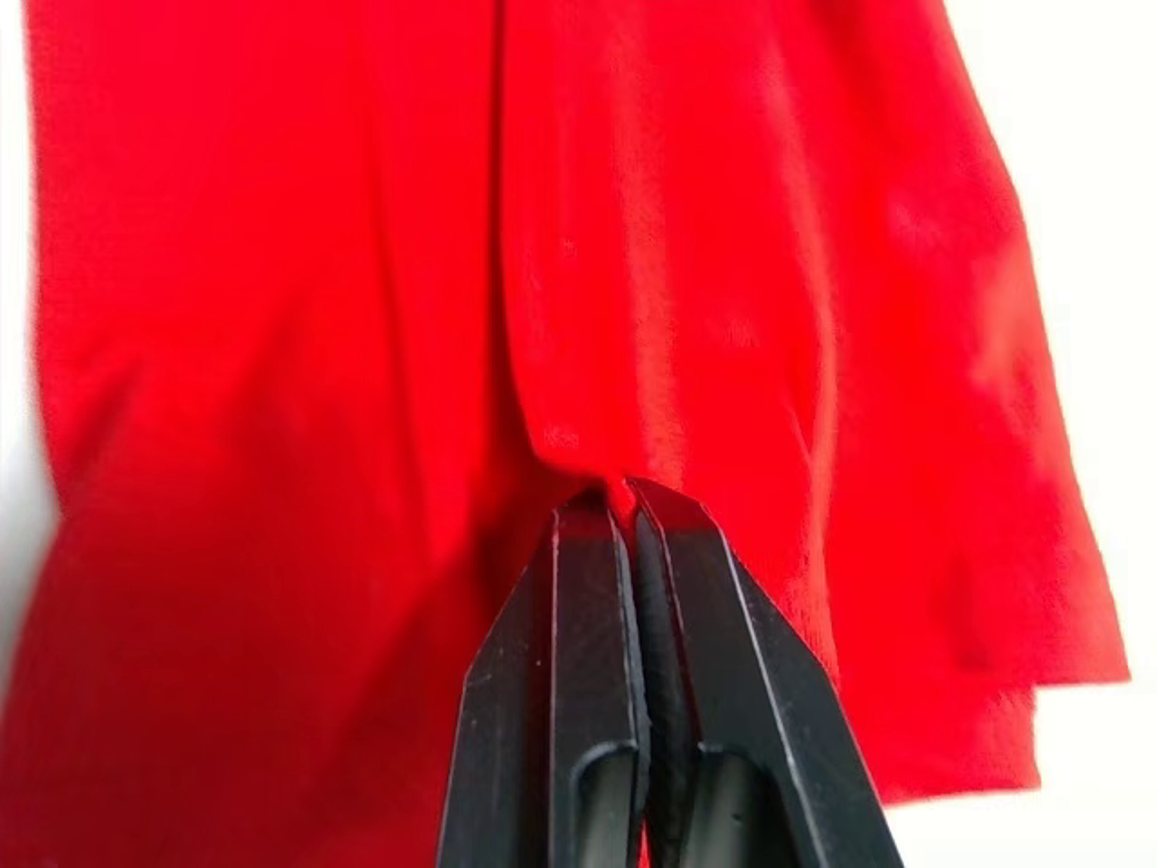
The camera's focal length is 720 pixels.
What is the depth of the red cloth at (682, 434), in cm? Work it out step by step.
Actual span ≈ 15.1 cm
Opposite edges: (47, 434), (1063, 434)
Apparent span = 1063 − 47 = 1016 px
Depth = focal length × actual span / apparent span = 720 × 15.1 / 1016 = 10.7 cm
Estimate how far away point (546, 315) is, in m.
0.101
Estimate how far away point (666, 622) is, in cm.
6.6
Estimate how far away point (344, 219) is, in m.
0.104
